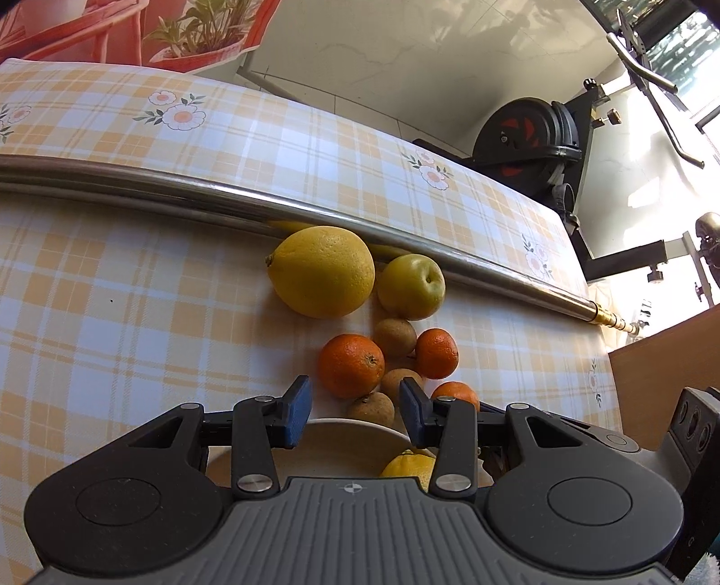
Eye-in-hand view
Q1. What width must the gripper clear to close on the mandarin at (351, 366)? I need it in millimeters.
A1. ~38 millimeters

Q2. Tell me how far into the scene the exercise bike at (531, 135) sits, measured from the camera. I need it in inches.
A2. ~38.2 inches

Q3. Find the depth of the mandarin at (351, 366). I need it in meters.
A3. ~0.184 meters

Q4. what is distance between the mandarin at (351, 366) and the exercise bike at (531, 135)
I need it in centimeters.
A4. ~119.6 centimeters

